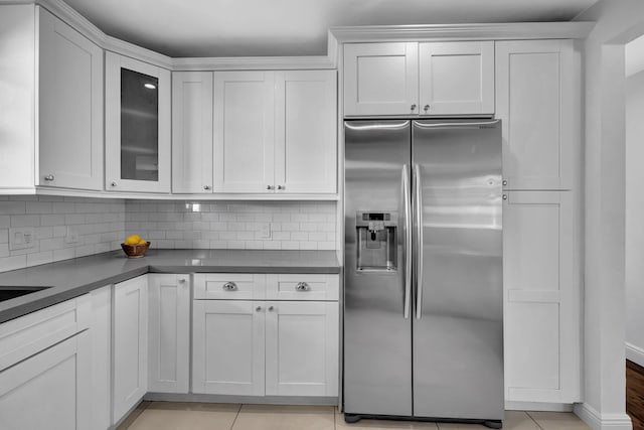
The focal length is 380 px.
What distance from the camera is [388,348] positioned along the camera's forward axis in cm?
221

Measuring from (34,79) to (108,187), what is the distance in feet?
2.37

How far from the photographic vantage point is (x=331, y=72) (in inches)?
107

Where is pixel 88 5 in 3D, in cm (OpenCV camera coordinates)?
(-139, -125, 224)

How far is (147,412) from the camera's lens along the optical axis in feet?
7.73

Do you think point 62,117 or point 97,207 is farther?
point 97,207

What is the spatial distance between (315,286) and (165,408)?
1.25 m

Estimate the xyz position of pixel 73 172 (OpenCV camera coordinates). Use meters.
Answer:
(-1.35, -0.23, 2.05)

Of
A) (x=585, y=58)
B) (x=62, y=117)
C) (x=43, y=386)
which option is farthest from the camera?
(x=585, y=58)

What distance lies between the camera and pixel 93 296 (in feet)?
6.07

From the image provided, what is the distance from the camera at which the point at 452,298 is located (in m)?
2.19

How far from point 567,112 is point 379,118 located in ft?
3.75

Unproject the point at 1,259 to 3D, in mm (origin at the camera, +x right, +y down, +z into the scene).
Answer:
(-1732, 239, 2031)

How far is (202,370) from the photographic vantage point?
2377 mm

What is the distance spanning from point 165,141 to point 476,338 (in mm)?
2427

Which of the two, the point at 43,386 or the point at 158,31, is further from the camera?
the point at 158,31

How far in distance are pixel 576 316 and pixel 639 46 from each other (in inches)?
77.6

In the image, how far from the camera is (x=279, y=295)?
2.35 metres

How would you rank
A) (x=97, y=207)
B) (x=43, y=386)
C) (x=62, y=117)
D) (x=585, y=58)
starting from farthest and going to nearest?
1. (x=97, y=207)
2. (x=585, y=58)
3. (x=62, y=117)
4. (x=43, y=386)

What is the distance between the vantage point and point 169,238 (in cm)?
312

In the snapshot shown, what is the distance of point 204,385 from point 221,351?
239 millimetres

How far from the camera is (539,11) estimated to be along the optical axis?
2.32 metres

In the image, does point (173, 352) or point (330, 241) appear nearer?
point (173, 352)
